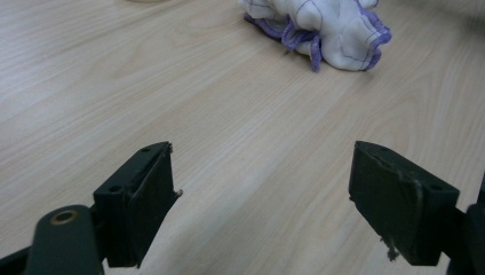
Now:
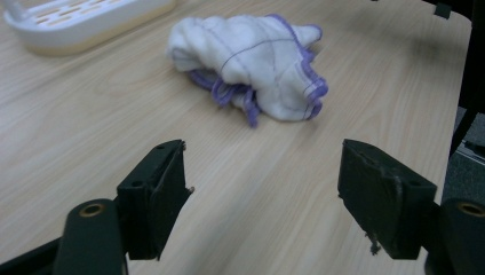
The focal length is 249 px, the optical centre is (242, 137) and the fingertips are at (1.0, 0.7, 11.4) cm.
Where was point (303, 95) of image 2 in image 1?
[366, 43]
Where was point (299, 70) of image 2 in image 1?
[364, 19]
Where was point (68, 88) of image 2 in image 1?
[153, 27]
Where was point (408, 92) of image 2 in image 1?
[460, 59]
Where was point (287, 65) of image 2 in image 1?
[351, 19]
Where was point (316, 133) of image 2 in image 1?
[372, 82]
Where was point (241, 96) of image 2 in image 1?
[308, 42]
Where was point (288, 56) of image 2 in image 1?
[351, 12]
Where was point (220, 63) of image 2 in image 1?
[296, 6]
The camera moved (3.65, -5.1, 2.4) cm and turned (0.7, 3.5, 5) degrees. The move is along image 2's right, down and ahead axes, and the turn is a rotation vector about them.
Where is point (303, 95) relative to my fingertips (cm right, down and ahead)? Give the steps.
In image 1: (366, 43)
Lens distortion: small
With the camera's turn undone = (366, 43) rotated by (-0.7, -3.5, -5) degrees = (339, 39)
Shift in y = 39 - 95 = -56 px
Pixels from centre = 39 - 137 = -98 px
Depth = (focal length * move down - pixels from centre * move ahead) / shift = (249 * (-5.1) - (-98) * 2.4) / (-56) = (-1269.9 - (-235.2)) / (-56) = -1034.7 / (-56) = 18.5 cm
Right of the camera = (x - centre x) * depth / focal length = (303 - 242) * 18.5 / 249 = 4.5 cm
Down from the camera = (y - centre y) * depth / focal length = (95 - 137) * 18.5 / 249 = -3.1 cm
From the fingertips = (right, down, depth) - fingertips = (4.5, -3.1, 18.5) - (1.0, 0.7, 11.4) = (3.5, -3.8, 7.1) cm
Would closing now pinch that exact spot? no
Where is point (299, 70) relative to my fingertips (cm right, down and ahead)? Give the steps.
In image 1: (364, 19)
Lens distortion: small
With the camera's turn undone = (364, 19) rotated by (-0.7, -3.5, -5) degrees = (335, 17)
Shift in y = 17 - 70 = -53 px
Pixels from centre = 17 - 137 = -120 px
Depth = (focal length * move down - pixels from centre * move ahead) / shift = (249 * (-5.1) - (-120) * 2.4) / (-53) = (-1269.9 - (-288)) / (-53) = -981.9 / (-53) = 18.5 cm
Right of the camera = (x - centre x) * depth / focal length = (299 - 242) * 18.5 / 249 = 4.2 cm
Down from the camera = (y - centre y) * depth / focal length = (70 - 137) * 18.5 / 249 = -5.0 cm
From the fingertips = (right, down, depth) - fingertips = (4.2, -5.0, 18.5) - (1.0, 0.7, 11.4) = (3.2, -5.7, 7.1) cm
Would closing now pinch that exact spot? no
